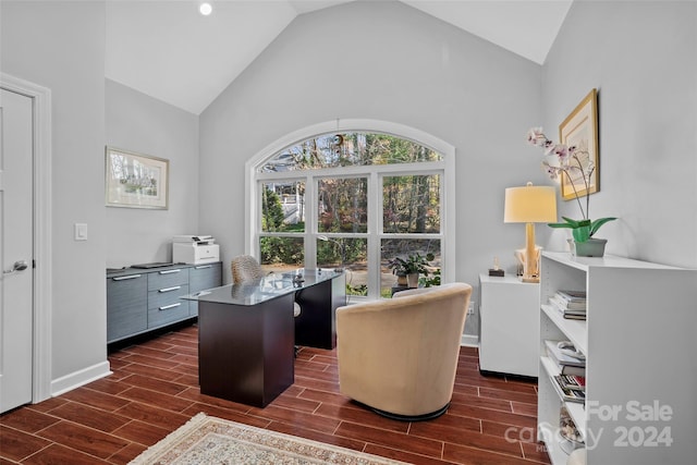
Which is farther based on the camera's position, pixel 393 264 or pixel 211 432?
pixel 393 264

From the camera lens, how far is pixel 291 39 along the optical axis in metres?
4.30

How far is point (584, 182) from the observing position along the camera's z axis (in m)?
2.16

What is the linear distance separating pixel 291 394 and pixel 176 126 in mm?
3659

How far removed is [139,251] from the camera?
397 centimetres

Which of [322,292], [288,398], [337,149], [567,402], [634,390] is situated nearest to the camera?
[634,390]

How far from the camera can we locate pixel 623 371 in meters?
1.16

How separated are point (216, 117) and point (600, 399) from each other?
16.0 feet

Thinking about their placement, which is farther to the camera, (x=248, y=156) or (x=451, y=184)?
(x=248, y=156)

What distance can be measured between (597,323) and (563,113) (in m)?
2.08

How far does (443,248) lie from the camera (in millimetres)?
3760

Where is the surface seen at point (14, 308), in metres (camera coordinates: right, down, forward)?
(-2.16, 0.49, 2.25)

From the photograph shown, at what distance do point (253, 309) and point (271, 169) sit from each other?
8.65ft

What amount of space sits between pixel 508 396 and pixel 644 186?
5.42 ft

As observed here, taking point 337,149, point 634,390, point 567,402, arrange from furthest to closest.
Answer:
point 337,149, point 567,402, point 634,390

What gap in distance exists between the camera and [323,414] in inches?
86.7

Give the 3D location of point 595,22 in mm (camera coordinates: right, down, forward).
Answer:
(1445, -1232, 2045)

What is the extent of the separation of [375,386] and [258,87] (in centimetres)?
386

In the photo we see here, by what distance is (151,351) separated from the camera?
11.0 ft

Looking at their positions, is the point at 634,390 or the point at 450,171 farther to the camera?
the point at 450,171

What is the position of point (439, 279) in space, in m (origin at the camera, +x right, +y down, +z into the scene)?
(0.99, 0.51, 3.80)

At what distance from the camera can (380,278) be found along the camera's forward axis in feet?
13.3

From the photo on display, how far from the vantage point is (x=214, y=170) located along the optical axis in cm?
470
